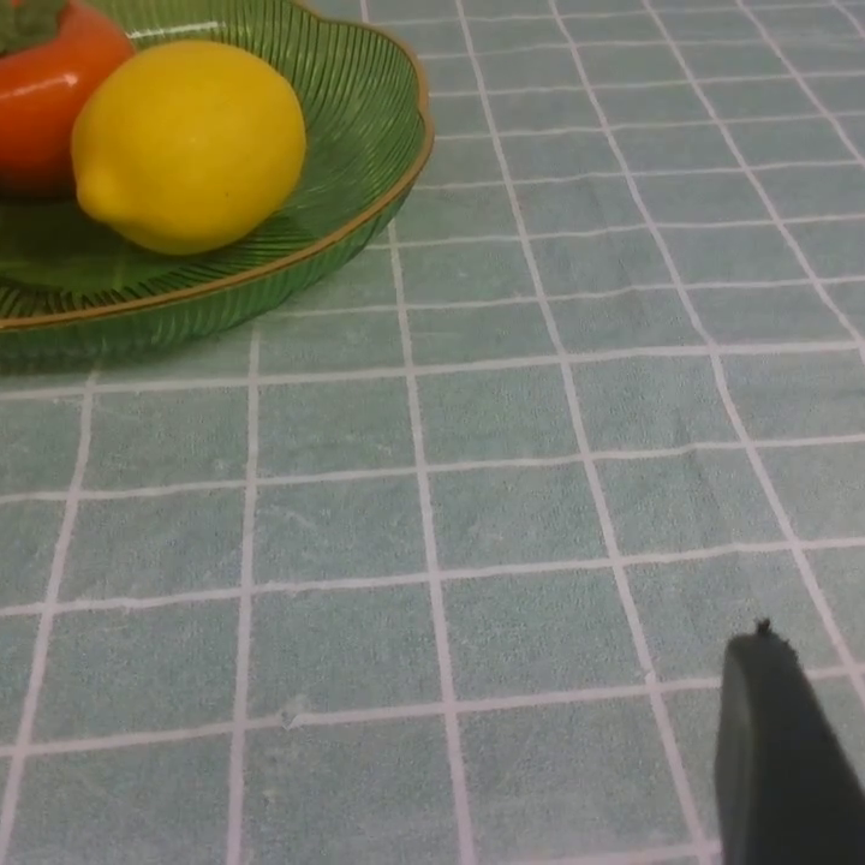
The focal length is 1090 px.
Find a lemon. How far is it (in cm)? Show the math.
Position in the image: (191, 127)
Endpoints: (132, 241), (246, 52)
Span in pixels = sqrt((246 - 132)^2 + (241 - 52)^2) = 221 px
Physical span: about 7.6 cm
Depth = focal length * physical span / span in pixels = 1090 * 7.6 / 221 = 37.5 cm
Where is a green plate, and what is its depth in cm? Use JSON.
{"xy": [132, 308], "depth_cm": 30.8}
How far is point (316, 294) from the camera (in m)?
0.375
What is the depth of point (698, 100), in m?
0.484
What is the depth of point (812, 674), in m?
0.259
